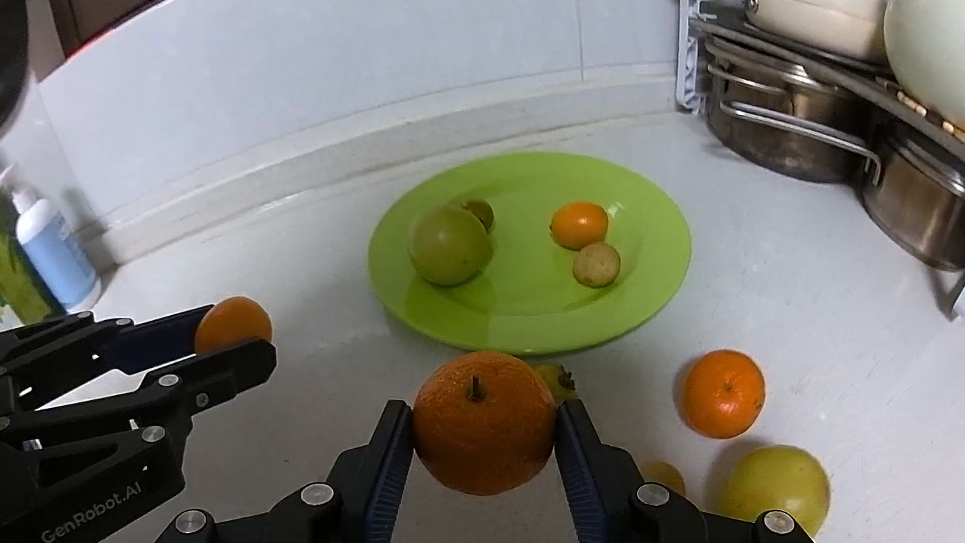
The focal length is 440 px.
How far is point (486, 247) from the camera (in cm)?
26.8
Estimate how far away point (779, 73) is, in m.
0.287
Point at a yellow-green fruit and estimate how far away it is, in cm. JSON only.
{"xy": [774, 487], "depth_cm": 12.3}
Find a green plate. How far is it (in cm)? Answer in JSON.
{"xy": [656, 287], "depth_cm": 24.2}
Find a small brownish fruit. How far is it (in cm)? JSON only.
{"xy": [596, 264], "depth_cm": 25.1}
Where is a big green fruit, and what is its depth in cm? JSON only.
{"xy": [449, 244], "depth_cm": 25.5}
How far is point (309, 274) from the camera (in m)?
0.320
